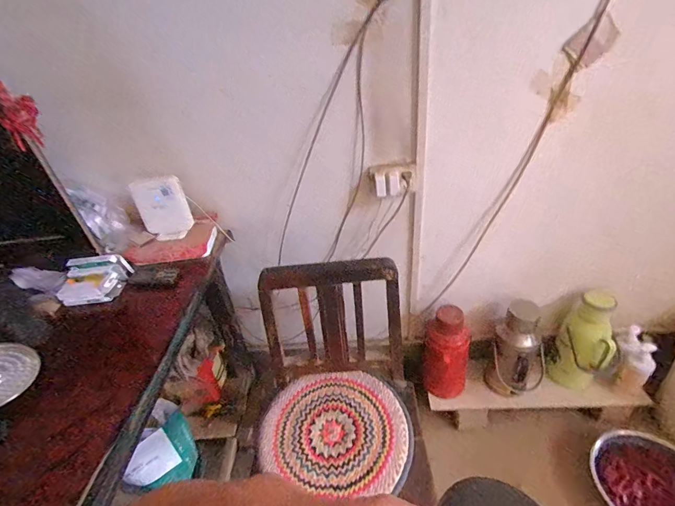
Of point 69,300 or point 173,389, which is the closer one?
point 69,300

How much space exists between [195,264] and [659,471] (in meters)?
1.54

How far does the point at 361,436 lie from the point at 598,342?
872 mm

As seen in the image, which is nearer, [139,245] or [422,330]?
[139,245]

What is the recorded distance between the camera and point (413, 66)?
85.5 cm

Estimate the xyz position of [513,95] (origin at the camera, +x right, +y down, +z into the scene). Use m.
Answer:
(0.432, -0.384, 0.886)

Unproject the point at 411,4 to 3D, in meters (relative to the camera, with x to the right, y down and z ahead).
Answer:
(0.159, -0.534, 0.777)

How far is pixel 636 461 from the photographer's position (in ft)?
3.81

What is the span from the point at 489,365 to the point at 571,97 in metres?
0.93

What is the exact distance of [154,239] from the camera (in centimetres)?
100.3

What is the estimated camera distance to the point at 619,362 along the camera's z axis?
1258 mm

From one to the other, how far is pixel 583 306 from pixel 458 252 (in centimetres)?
48.1

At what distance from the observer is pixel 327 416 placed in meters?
0.98

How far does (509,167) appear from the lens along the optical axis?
1.00 metres

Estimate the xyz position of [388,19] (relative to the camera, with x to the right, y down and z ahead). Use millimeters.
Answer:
(112, -514, 798)

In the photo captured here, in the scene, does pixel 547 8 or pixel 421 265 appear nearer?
pixel 547 8

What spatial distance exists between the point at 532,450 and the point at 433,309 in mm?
636

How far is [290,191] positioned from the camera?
1.03 meters

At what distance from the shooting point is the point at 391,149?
0.98 metres

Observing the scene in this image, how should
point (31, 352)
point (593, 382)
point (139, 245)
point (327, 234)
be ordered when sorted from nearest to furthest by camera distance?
1. point (31, 352)
2. point (139, 245)
3. point (327, 234)
4. point (593, 382)

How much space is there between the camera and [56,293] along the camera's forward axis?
2.924 feet

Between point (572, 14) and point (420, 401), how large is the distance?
1260mm

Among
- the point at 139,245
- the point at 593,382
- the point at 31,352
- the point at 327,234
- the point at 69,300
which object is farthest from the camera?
the point at 593,382
